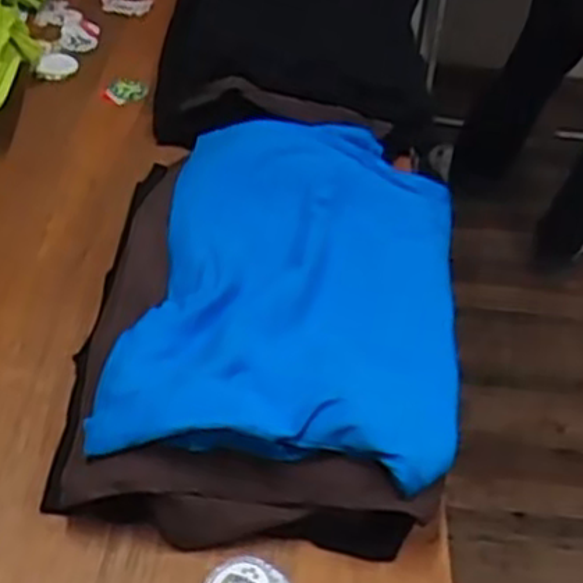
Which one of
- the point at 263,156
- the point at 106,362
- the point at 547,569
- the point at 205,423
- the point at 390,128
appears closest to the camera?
the point at 205,423

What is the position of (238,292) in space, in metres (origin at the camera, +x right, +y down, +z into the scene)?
(-0.053, 0.001, 0.943)

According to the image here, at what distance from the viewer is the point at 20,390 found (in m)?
0.91

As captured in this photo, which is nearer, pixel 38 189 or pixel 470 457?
pixel 38 189

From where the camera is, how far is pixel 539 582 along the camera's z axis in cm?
173.0

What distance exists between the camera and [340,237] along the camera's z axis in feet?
3.56

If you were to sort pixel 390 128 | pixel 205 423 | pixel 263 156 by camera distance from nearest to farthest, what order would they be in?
1. pixel 205 423
2. pixel 263 156
3. pixel 390 128

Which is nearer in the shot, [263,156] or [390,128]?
[263,156]

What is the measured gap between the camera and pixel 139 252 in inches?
40.18

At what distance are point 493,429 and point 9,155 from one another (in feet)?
3.86

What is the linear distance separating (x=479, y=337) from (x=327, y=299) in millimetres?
1224

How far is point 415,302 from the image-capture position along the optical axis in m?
1.03

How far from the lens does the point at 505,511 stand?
1833mm

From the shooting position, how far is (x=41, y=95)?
51.61 inches

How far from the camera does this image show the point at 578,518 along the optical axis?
6.033 feet

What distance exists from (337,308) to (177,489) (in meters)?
0.28

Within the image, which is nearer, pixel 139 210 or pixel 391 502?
pixel 391 502

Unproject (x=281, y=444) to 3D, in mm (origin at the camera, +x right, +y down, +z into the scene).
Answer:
(-8, 130, 791)

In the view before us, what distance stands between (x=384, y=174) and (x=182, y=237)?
29.3cm

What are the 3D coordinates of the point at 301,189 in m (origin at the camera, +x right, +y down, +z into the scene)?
(0.011, -0.119, 1.101)

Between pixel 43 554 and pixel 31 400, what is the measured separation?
16.8 cm

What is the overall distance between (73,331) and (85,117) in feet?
1.40

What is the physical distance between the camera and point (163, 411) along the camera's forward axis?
0.79 meters
